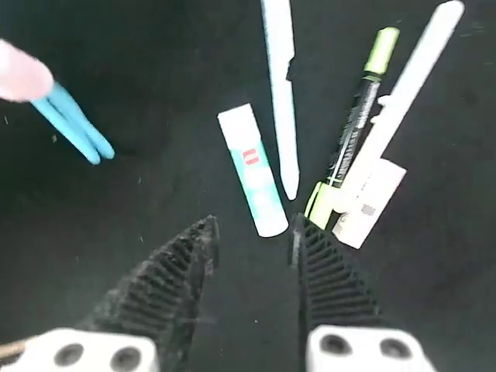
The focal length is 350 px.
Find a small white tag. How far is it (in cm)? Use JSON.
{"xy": [371, 205], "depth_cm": 24.4}
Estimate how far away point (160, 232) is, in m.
0.234
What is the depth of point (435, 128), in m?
0.237
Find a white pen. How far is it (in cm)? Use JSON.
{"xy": [280, 84], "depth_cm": 21.4}
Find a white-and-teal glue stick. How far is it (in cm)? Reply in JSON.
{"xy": [254, 172], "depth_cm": 20.8}
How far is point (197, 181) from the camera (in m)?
0.228
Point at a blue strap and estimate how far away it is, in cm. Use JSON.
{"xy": [74, 124], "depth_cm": 19.4}
